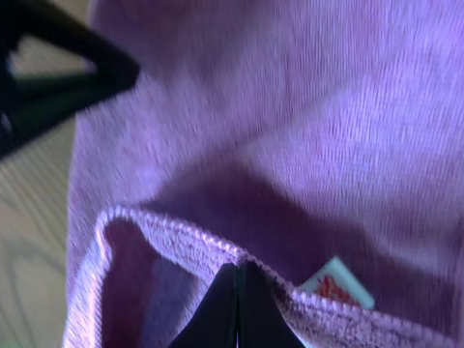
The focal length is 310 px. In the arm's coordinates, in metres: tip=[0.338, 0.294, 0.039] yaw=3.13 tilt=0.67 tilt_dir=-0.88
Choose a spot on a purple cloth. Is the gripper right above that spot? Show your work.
Purple cloth: pixel (324, 130)
Going straight down, the gripper lands at: (283, 260)
Error right in the image ≈ 0.019 m
Error up in the image ≈ 0.053 m
Image right, in the arm's axes = (cos(yaw), sin(yaw)) = (cos(3.13), sin(3.13)) = (-1.000, 0.012)
Image up, in the arm's axes = (-sin(yaw), cos(yaw)) = (-0.012, -1.000)
Move = error right × image right + error up × image up = 0.019 × (-1.000, 0.012) + 0.053 × (-0.012, -1.000) = (-0.020, -0.053) m
New position = tip + move = (0.338, 0.294) + (-0.020, -0.053) = (0.318, 0.241) m
Distance to move = √((-0.020)² + (-0.053)²) = 0.057 m
Lined up (within 0.02 m)? 0.057 ≥ 0.02, so no
